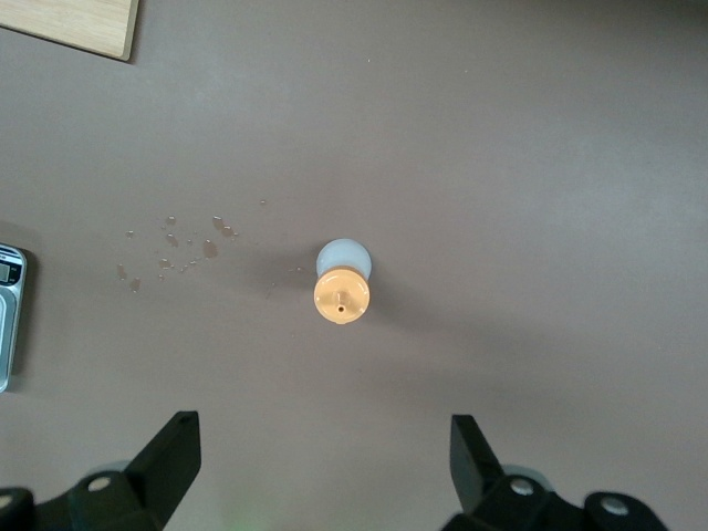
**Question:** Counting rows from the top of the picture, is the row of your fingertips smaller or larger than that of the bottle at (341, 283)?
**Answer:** larger

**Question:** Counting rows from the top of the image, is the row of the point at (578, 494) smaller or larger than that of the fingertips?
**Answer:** larger

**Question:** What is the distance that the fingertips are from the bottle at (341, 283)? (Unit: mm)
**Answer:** 243 mm

